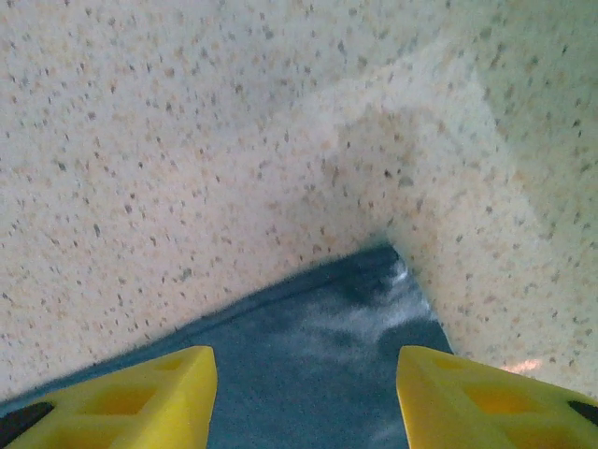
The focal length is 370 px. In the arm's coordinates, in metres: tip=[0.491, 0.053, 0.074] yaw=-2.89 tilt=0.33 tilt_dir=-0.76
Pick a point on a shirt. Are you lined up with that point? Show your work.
Shirt: pixel (327, 313)
Going straight down, the gripper lands at: (330, 288)
Error right in the image ≈ -0.001 m
Error up in the image ≈ -0.011 m
Image right, in the arm's axes = (cos(yaw), sin(yaw)) = (cos(-2.89), sin(-2.89)) = (-0.969, -0.249)
Image up, in the arm's axes = (-sin(yaw), cos(yaw)) = (0.249, -0.969)
Move = error right × image right + error up × image up = -0.001 × (-0.969, -0.249) + (-0.011) × (0.249, -0.969) = (-0.002, 0.011) m
Target = tip + move = (0.491, 0.053) + (-0.002, 0.011) = (0.489, 0.064) m
Length of the move = √((-0.002)² + 0.011²) = 0.011 m
Lined up (within 0.02 m)? 0.011 < 0.02, so yes
